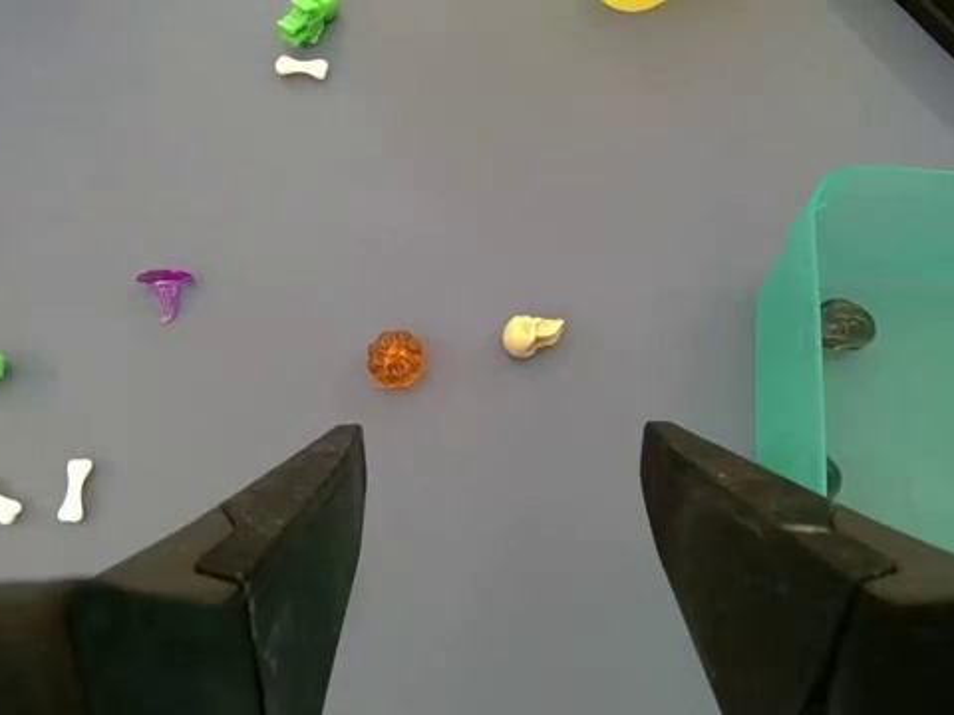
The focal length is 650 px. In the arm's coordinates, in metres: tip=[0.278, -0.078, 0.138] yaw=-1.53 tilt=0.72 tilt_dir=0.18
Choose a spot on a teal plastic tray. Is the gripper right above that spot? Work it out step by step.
Teal plastic tray: at (923, 358)
Spot straight below the gripper: (515, 534)
Error right in the image ≈ 0.158 m
Error up in the image ≈ 0.064 m
Image right, in the arm's axes = (cos(yaw), sin(yaw)) = (cos(-1.53), sin(-1.53)) = (0.041, -0.999)
Image up, in the arm's axes = (-sin(yaw), cos(yaw)) = (0.999, 0.041)
Move = error right · image right + error up · image up = 0.158 · (0.041, -0.999) + 0.064 · (0.999, 0.041) = (0.070, -0.155) m
Goal = tip + move = (0.278, -0.078) + (0.070, -0.155) = (0.348, -0.233) m
Length of the move = √(0.070² + (-0.155)²) = 0.170 m
Lined up (within 0.02 m)? 0.170 ≥ 0.02, so no
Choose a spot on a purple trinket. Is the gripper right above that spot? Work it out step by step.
Purple trinket: at (165, 292)
Spot straight below the gripper: (515, 534)
Error right in the image ≈ -0.149 m
Error up in the image ≈ 0.102 m
Image right, in the arm's axes = (cos(yaw), sin(yaw)) = (cos(-1.53), sin(-1.53)) = (0.041, -0.999)
Image up, in the arm's axes = (-sin(yaw), cos(yaw)) = (0.999, 0.041)
Move = error right · image right + error up · image up = -0.149 · (0.041, -0.999) + 0.102 · (0.999, 0.041) = (0.096, 0.153) m
Goal = tip + move = (0.278, -0.078) + (0.096, 0.153) = (0.374, 0.075) m
Length of the move = √(0.096² + 0.153²) = 0.181 m
Lined up (within 0.02 m)? 0.181 ≥ 0.02, so no
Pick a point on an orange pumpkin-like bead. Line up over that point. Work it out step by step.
Orange pumpkin-like bead: at (394, 358)
Spot straight below the gripper: (515, 534)
Error right in the image ≈ -0.045 m
Error up in the image ≈ 0.067 m
Image right, in the arm's axes = (cos(yaw), sin(yaw)) = (cos(-1.53), sin(-1.53)) = (0.041, -0.999)
Image up, in the arm's axes = (-sin(yaw), cos(yaw)) = (0.999, 0.041)
Move = error right · image right + error up · image up = -0.045 · (0.041, -0.999) + 0.067 · (0.999, 0.041) = (0.065, 0.048) m
Goal = tip + move = (0.278, -0.078) + (0.065, 0.048) = (0.343, -0.030) m
Length of the move = √(0.065² + 0.048²) = 0.081 m
Lined up already (within 0.02 m)? 0.081 ≥ 0.02, so no
